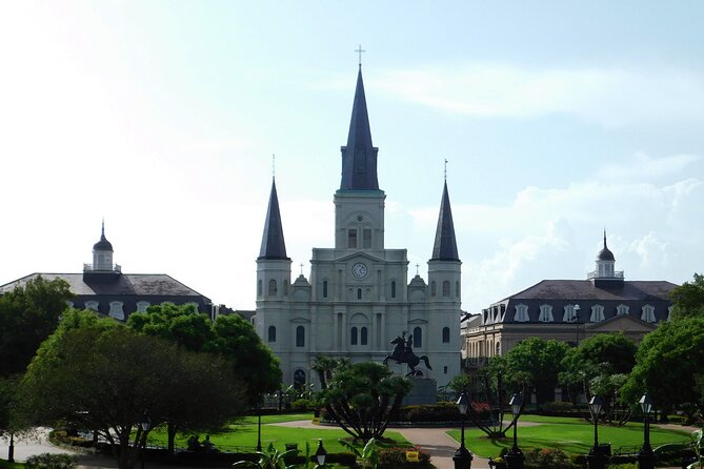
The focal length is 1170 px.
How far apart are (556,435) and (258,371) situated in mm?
21930

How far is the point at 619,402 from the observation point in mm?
76750

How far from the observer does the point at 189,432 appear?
2116 inches

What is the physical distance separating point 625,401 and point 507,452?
19.4 meters

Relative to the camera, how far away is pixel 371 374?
2566 inches

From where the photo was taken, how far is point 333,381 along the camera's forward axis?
64312 mm

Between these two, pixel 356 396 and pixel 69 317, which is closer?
pixel 356 396

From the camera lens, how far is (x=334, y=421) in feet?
251

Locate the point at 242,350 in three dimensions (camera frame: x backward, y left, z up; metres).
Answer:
(-79.31, 7.44, -7.91)

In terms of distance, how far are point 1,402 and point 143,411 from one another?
6.70 meters

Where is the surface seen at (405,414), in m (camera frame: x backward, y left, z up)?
(-76.94, -3.54, -11.90)

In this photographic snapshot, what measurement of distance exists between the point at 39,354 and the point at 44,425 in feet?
49.5

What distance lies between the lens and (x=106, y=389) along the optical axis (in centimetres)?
4791

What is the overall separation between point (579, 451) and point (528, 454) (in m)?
6.01

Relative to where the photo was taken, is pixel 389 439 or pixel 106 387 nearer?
pixel 106 387

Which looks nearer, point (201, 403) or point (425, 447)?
point (201, 403)

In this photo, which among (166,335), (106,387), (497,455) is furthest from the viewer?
(166,335)

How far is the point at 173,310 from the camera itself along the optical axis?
250 ft

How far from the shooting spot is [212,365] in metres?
53.8

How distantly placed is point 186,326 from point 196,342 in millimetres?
1206

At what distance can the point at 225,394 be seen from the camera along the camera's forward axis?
51.1 metres

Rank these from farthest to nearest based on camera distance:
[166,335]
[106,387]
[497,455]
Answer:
[166,335] > [497,455] > [106,387]

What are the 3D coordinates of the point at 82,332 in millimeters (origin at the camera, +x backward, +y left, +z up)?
(-53312, 12313, -4497)
